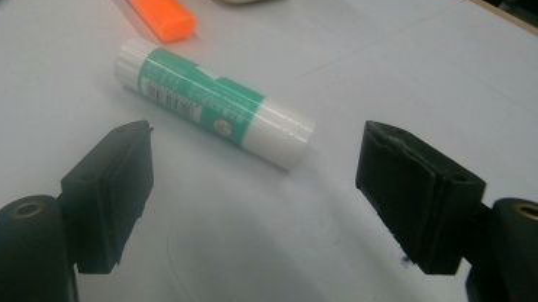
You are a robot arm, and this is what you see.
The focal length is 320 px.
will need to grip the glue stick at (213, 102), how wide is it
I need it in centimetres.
roughly 2.4 centimetres
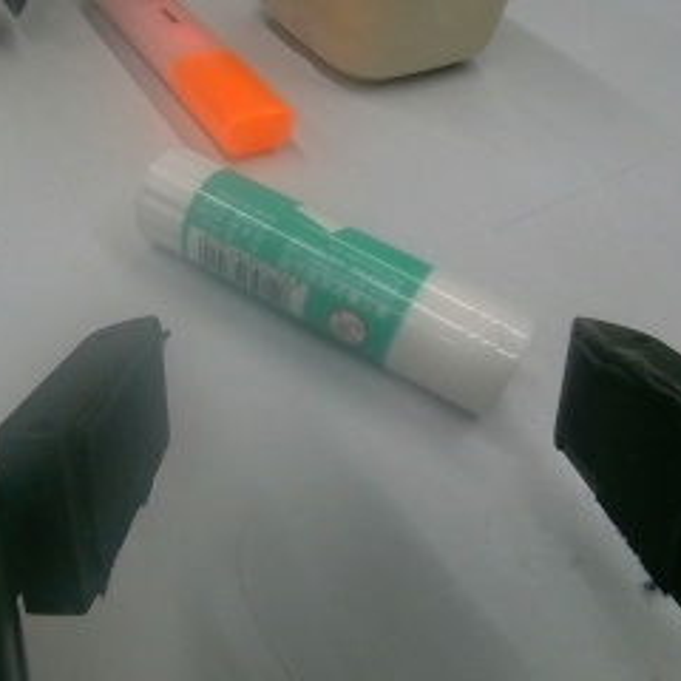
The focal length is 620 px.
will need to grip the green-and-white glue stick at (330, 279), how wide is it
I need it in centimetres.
roughly 2.5 centimetres
